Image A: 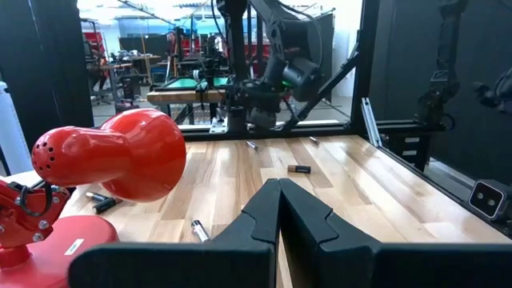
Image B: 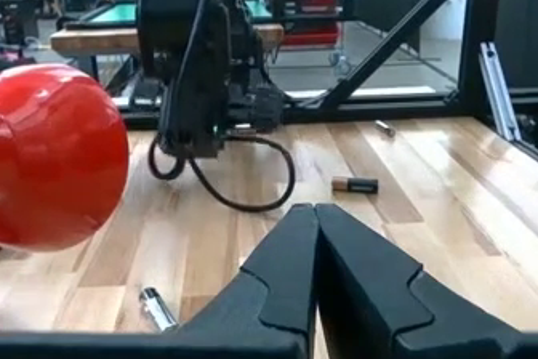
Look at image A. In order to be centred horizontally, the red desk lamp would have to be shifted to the right.
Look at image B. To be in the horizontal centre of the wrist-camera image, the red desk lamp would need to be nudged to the right.
